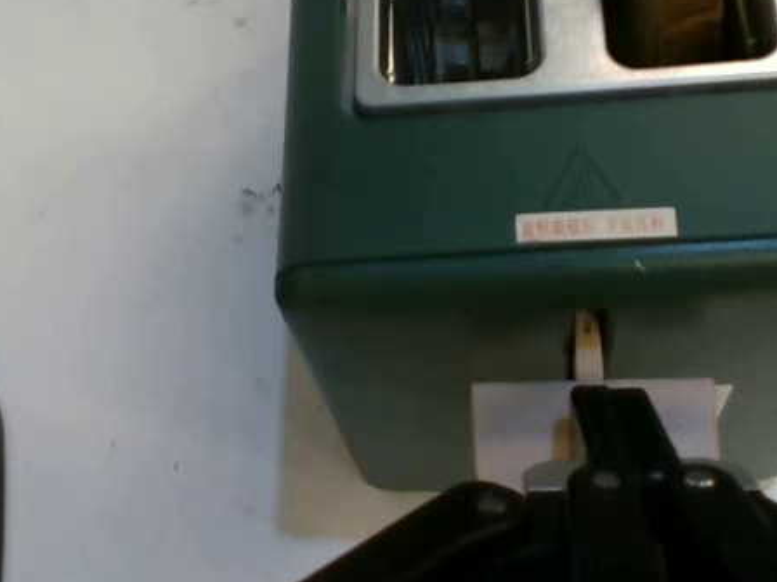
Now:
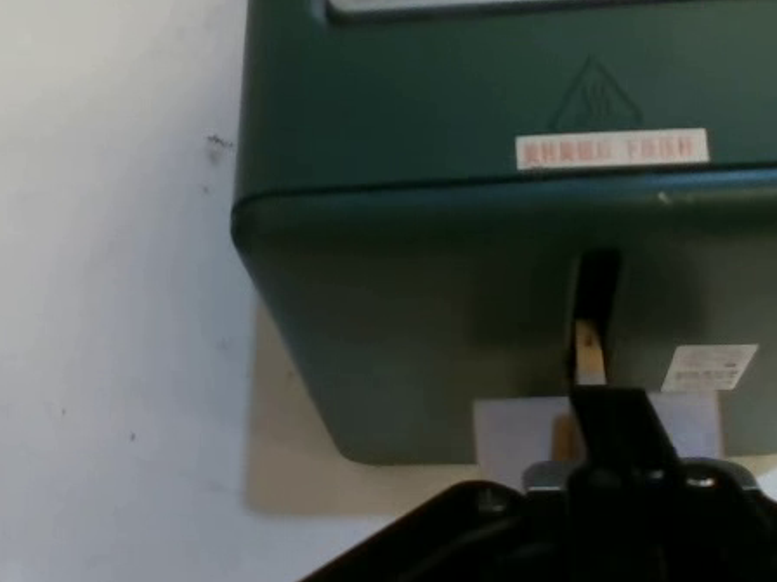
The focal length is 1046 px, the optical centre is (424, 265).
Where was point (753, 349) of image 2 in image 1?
[729, 388]
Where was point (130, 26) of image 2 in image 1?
[169, 88]
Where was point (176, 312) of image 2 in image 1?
[213, 352]
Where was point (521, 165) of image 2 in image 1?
[519, 239]
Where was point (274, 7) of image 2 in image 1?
[310, 103]
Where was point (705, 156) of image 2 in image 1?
[674, 231]
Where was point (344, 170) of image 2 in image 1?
[370, 244]
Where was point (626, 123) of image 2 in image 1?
[608, 203]
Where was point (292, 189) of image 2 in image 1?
[326, 260]
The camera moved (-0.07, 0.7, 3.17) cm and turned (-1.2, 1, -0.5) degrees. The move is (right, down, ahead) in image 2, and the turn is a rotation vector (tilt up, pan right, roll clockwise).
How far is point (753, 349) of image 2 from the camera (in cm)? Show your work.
In image 1: (729, 388)
Lens distortion: small
With the camera's turn undone = (729, 388) rotated by (1.2, -1, 0.5) degrees = (708, 368)
Shift in x = 708 − 753 = -45 px
Pixels from centre = 708 − 424 = 284 px
Depth = (focal length × move right − pixels from centre × move ahead) / shift = (1046 × (-0.07) − 284 × 3.17) / (-45) = (-73.22 − 900.28) / (-45) = -973.5 / (-45) = 21.6 cm
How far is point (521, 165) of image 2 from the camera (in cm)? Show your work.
In image 1: (519, 239)
Lens distortion: small
With the camera's turn undone = (519, 239) rotated by (1.2, -1, 0.5) degrees = (501, 218)
Shift in y = 218 − 165 = 53 px
Pixels from centre = 218 − 265 = -47 px
Depth = (focal length × move down − pixels from centre × move ahead) / shift = (1046 × 0.7 − (-47) × 3.17) / 53 = (732.2 − (-148.99)) / 53 = 881.19 / 53 = 16.6 cm
